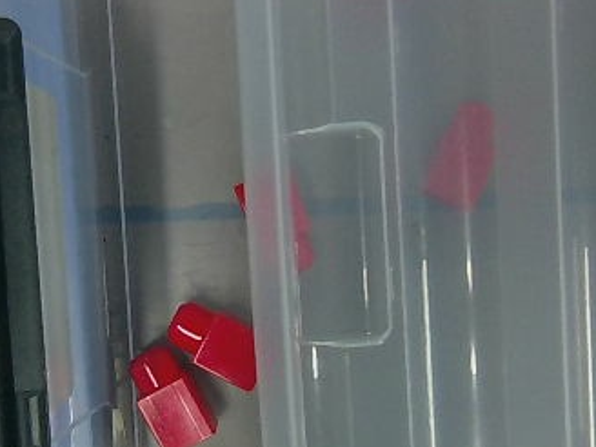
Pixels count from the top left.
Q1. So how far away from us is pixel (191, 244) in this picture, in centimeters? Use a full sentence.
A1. Pixel (191, 244) is at a depth of 48.7 centimetres.

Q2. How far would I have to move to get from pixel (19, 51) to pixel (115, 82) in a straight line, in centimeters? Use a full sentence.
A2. The distance of pixel (19, 51) from pixel (115, 82) is about 16.1 centimetres.

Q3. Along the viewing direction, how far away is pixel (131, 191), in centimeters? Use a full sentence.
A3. The distance from the camera to pixel (131, 191) is 48.5 centimetres.

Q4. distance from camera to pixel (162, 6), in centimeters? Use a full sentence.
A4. Looking through the camera, pixel (162, 6) is about 48.8 centimetres away.

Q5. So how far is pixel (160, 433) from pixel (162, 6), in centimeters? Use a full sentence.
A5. As the crow flies, pixel (160, 433) to pixel (162, 6) is 24.1 centimetres.

